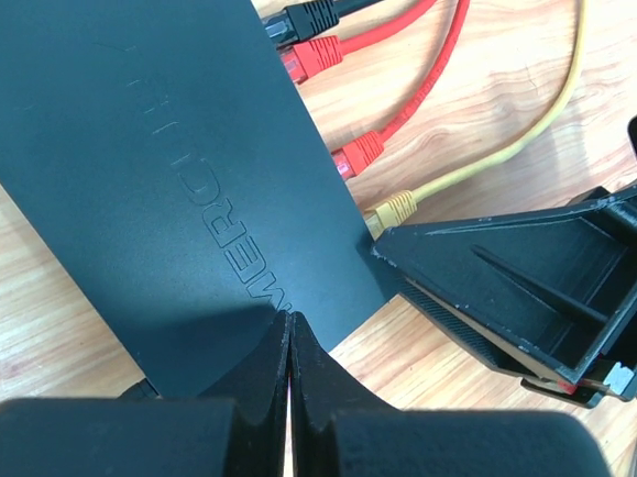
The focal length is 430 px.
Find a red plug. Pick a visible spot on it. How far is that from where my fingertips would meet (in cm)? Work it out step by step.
Where the fingertips would meet: at (289, 326), depth ≈ 14.9 cm
Red plug: at (315, 55), depth ≈ 16.8 cm
Ahead = object depth − fingertip depth = 16.8 − 14.9 = 1.9 cm
Right of the fingertips ≈ 1.0 cm
Down from the fingertips ≈ -10.4 cm
Distance = √(ahead² + right² + down²) = √(1.9² + 1.0² + (-10.4)²) = 10.6 cm
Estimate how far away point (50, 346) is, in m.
0.15
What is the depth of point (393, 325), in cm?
21.2
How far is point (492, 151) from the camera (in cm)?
23.8
